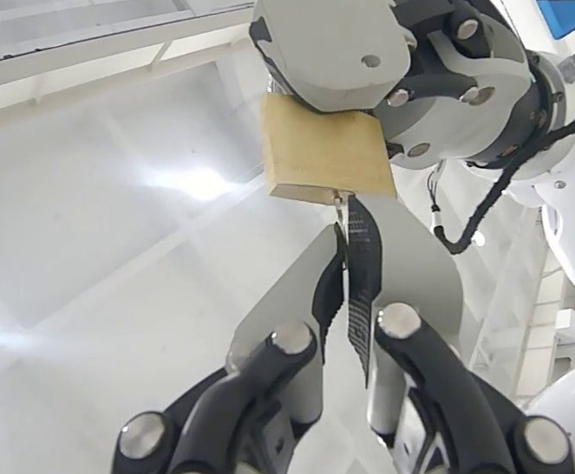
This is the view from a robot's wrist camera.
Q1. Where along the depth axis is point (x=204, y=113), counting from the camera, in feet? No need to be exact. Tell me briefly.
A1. About 12 feet.

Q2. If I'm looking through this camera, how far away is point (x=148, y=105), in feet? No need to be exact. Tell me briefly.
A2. It's roughly 11 feet from the lens.

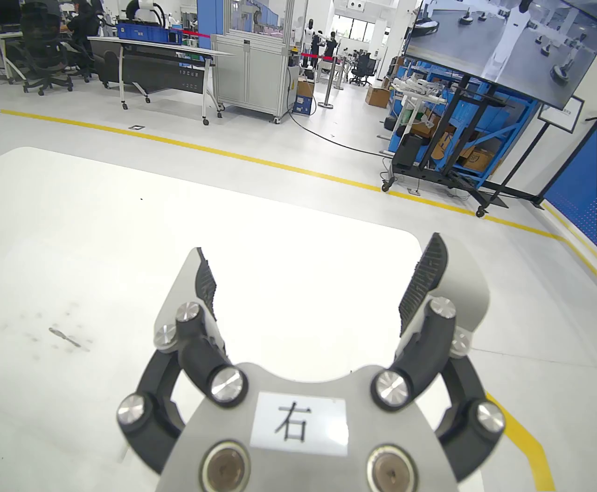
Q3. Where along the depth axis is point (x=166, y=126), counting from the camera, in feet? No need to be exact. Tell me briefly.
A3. About 8 feet.

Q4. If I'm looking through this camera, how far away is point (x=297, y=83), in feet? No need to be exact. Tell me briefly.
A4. It's roughly 11 feet from the lens.

